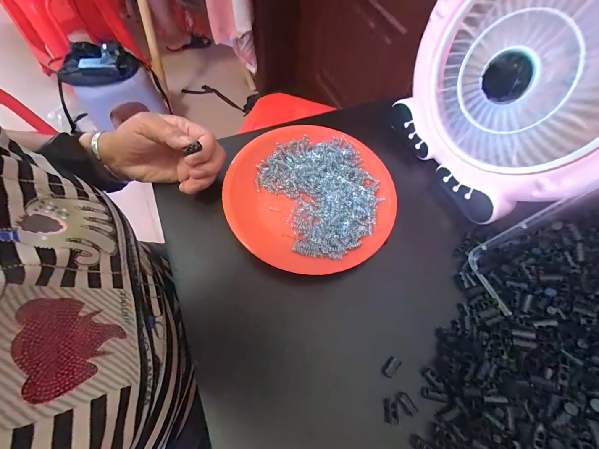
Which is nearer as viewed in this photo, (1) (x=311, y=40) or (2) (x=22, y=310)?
(2) (x=22, y=310)

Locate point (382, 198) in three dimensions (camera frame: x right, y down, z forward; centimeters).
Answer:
(9.8, -3.1, 32.6)

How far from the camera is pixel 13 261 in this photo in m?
0.17

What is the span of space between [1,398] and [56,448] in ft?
0.13

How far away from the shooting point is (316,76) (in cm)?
116.1

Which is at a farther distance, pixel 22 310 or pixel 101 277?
pixel 101 277

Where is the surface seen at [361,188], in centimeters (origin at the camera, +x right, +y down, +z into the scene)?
(7.6, -4.4, 33.6)

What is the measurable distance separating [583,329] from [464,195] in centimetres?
16.4

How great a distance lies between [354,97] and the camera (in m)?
1.09

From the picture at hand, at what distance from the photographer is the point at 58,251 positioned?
19.0 cm

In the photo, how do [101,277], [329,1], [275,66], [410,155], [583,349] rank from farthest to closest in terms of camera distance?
[275,66]
[329,1]
[410,155]
[583,349]
[101,277]

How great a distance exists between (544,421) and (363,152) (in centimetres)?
30.8

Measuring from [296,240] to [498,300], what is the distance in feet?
0.73

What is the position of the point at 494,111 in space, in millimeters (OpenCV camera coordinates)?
(195, -113, 276)

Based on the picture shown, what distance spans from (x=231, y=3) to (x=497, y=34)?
3.394 ft

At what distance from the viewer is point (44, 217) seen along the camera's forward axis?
0.659ft

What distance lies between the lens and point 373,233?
30.6 cm

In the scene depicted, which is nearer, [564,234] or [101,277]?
[101,277]

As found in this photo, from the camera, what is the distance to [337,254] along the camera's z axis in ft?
0.95

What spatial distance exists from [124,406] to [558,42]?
1.424 feet

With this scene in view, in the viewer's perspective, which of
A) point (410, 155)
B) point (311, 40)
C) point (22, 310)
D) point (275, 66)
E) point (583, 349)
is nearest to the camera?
point (22, 310)

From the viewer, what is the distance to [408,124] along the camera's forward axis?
370 mm

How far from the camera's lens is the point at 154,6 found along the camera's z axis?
138.5cm
